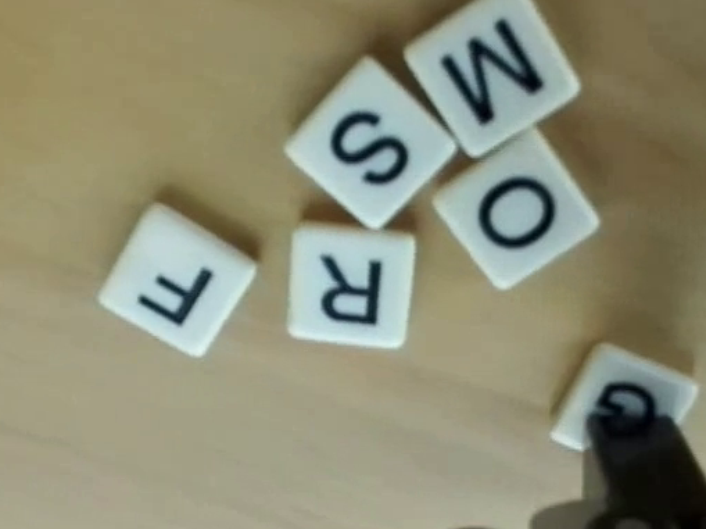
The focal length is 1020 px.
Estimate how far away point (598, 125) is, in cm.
14.8
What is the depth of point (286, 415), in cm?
17.2
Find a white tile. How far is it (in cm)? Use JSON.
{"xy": [487, 63], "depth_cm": 13.9}
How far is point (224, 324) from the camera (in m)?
0.163
